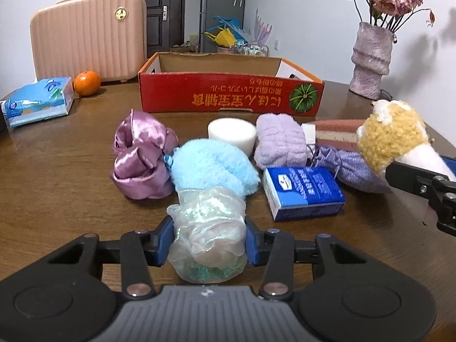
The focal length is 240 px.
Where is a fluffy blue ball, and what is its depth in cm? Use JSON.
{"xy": [213, 167], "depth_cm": 21.1}
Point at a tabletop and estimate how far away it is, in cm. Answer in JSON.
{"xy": [37, 192], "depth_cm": 21.5}
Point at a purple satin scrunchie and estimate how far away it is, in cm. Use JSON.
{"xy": [142, 161], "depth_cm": 19.3}
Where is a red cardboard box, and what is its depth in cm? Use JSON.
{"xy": [230, 92], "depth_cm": 37.5}
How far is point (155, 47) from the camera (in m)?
4.267
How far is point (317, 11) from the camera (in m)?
1.096
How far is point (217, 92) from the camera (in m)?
0.374
